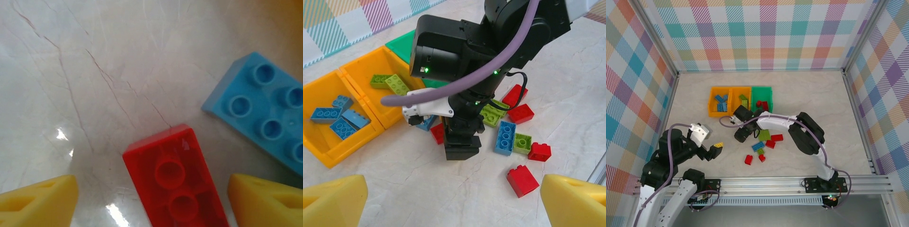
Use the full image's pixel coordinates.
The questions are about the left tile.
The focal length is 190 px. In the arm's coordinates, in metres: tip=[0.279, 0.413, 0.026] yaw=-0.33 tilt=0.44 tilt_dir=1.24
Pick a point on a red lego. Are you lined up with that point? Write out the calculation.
Red lego: pixel (175, 182)
Going straight down, the gripper lands at: (152, 184)
Error right in the image ≈ 0.010 m
Error up in the image ≈ 0.005 m
Image right, in the arm's axes = (cos(yaw), sin(yaw)) = (cos(-0.33), sin(-0.33)) = (0.946, -0.324)
Image up, in the arm's axes = (-sin(yaw), cos(yaw)) = (0.324, 0.946)
Move = error right × image right + error up × image up = 0.010 × (0.946, -0.324) + 0.005 × (0.324, 0.946) = (0.011, 0.001) m
Goal = tip + move = (0.279, 0.413) + (0.011, 0.001) = (0.290, 0.414) m
Length of the move = √(0.011² + 0.001²) = 0.011 m
Lined up (within 0.02 m)? 0.011 < 0.02, so yes
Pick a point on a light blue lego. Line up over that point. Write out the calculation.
Light blue lego: pixel (265, 108)
Going straight down, the gripper lands at: (152, 184)
Error right in the image ≈ 0.048 m
Error up in the image ≈ 0.038 m
Image right, in the arm's axes = (cos(yaw), sin(yaw)) = (cos(-0.33), sin(-0.33)) = (0.946, -0.324)
Image up, in the arm's axes = (-sin(yaw), cos(yaw)) = (0.324, 0.946)
Move = error right × image right + error up × image up = 0.048 × (0.946, -0.324) + 0.038 × (0.324, 0.946) = (0.058, 0.020) m
Goal = tip + move = (0.279, 0.413) + (0.058, 0.020) = (0.337, 0.433) m
Length of the move = √(0.058² + 0.020²) = 0.061 m
Lined up already (within 0.02 m)? 0.061 ≥ 0.02, so no
